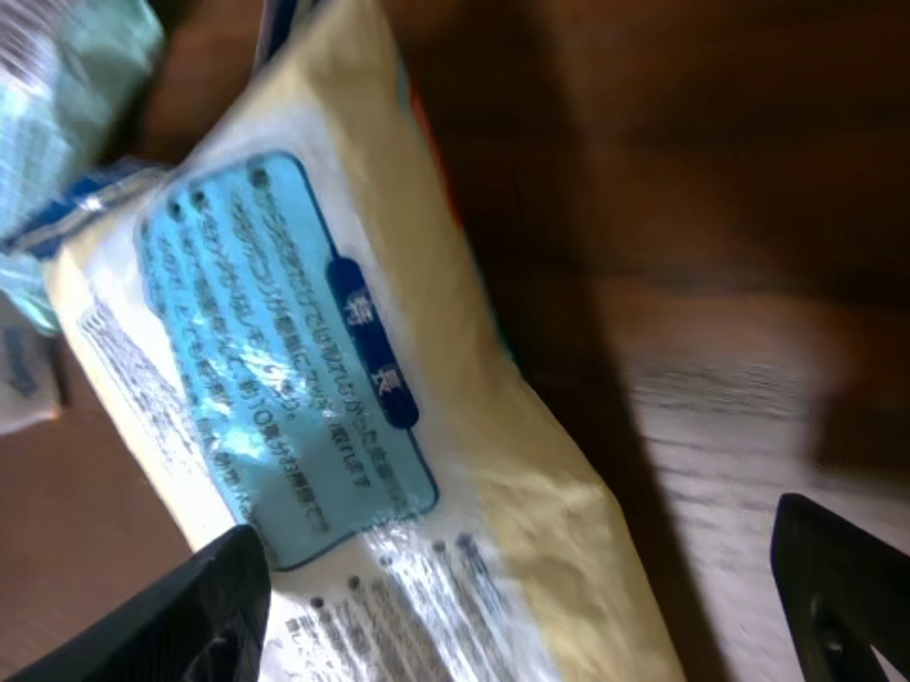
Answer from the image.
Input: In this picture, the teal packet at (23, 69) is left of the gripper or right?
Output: Left.
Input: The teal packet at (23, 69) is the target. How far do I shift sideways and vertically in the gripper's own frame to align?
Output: Left by 10.6 cm and up by 6.9 cm.
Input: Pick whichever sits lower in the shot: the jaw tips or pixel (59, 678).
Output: Pixel (59, 678).
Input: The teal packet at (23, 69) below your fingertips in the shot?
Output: No.
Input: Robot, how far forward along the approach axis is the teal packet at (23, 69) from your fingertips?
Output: 7.5 cm.
